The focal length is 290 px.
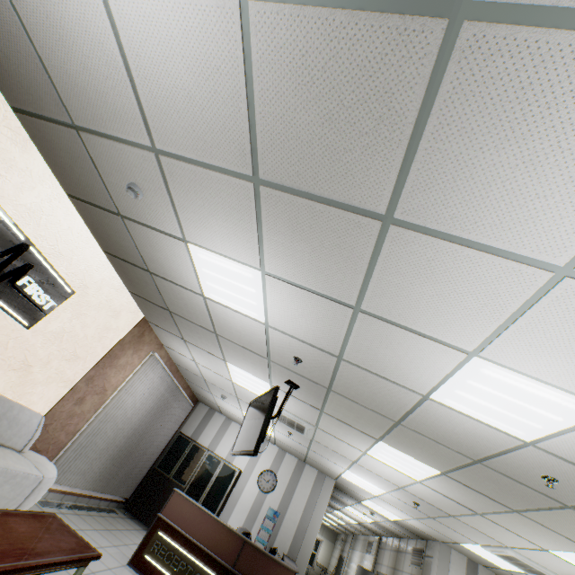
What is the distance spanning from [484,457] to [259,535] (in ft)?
22.8

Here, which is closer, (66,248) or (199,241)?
(199,241)

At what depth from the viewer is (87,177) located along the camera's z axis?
324cm

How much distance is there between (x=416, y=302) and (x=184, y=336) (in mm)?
4604

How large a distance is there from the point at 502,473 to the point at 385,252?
11.4ft

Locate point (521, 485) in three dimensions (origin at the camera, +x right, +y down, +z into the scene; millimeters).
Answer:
(2867, 2427, 3521)

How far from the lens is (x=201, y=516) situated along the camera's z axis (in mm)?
5270

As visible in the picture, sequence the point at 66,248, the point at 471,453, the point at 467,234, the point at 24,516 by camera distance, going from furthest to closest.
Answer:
the point at 66,248 > the point at 471,453 > the point at 24,516 > the point at 467,234

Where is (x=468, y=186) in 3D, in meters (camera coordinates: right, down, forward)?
(0.97, -0.54, 1.54)

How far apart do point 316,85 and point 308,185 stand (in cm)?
58

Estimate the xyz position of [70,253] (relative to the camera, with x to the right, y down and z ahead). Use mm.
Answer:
(-3119, -484, 4133)

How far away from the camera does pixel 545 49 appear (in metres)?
1.10

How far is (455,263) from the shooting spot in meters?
1.88

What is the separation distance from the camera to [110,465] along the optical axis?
652 centimetres

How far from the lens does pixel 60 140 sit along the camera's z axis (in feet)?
9.80

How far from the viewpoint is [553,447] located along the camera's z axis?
8.95 ft

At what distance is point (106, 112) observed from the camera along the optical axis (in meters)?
2.40

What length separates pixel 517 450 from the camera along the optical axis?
3.04 meters

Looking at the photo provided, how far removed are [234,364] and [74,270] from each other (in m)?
2.97

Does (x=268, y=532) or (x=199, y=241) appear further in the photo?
(x=268, y=532)

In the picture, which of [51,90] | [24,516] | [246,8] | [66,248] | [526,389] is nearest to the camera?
[246,8]

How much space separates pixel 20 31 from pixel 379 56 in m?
2.81

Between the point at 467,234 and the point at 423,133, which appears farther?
the point at 467,234
